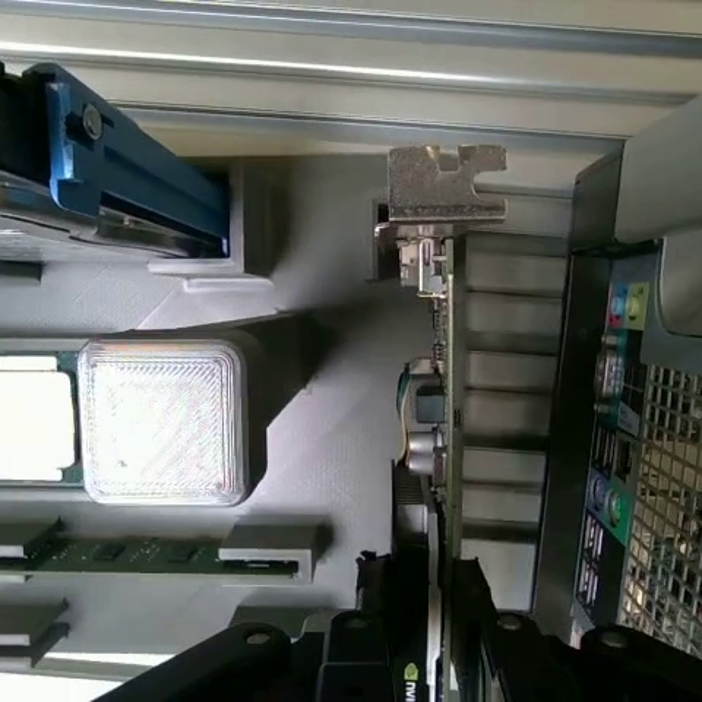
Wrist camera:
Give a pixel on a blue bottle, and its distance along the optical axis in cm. The camera can't see the blue bottle from here.
Where in the image can you see a white square block? (167, 421)
i need the depth for the blue rail @ (127, 146)
Measure in cm. 11.6 cm
Where in the image do you see any tray, and how far from the camera (in cm)? (332, 468), 23.7 cm
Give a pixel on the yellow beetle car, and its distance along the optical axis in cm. I can't tell, because I don't see any yellow beetle car.
